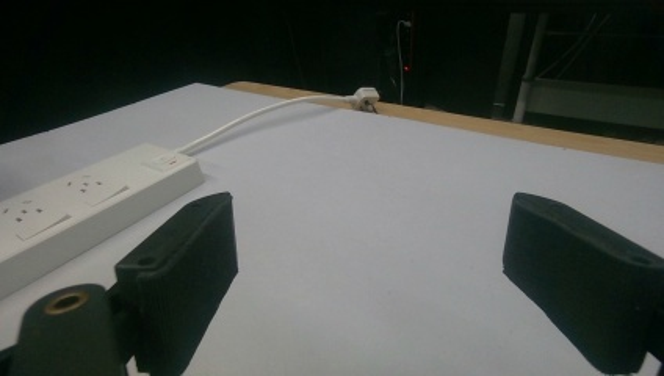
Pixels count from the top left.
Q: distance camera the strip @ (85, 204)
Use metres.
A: 0.263
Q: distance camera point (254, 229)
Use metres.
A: 0.265
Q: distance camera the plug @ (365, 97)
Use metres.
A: 0.496
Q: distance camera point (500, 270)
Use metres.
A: 0.219
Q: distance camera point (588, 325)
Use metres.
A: 0.073
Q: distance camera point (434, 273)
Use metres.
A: 0.219
